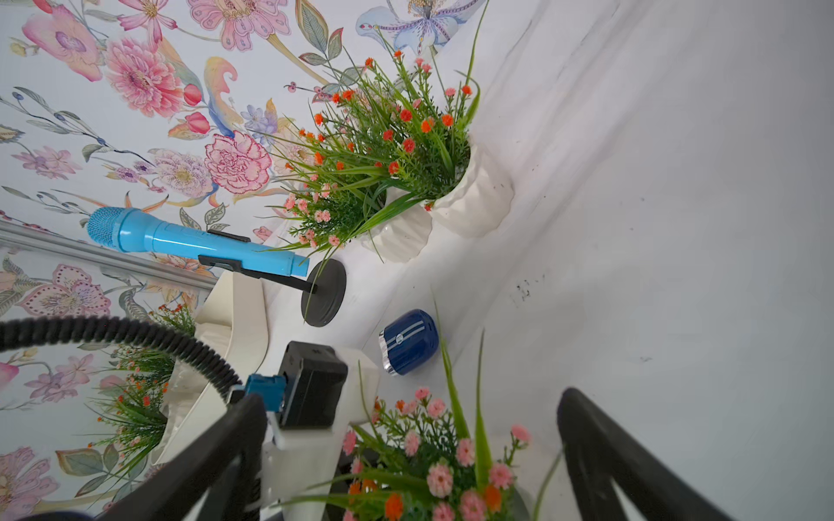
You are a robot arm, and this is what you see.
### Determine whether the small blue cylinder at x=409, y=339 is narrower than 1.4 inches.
no

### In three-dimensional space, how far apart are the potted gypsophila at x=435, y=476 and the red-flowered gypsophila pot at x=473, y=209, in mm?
Estimated: 219 millimetres.

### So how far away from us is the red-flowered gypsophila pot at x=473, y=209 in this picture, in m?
Maybe 0.296 metres.

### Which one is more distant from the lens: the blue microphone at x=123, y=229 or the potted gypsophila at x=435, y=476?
The more distant is the blue microphone.

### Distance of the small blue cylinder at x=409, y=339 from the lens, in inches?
The small blue cylinder at x=409, y=339 sits about 12.4 inches away.

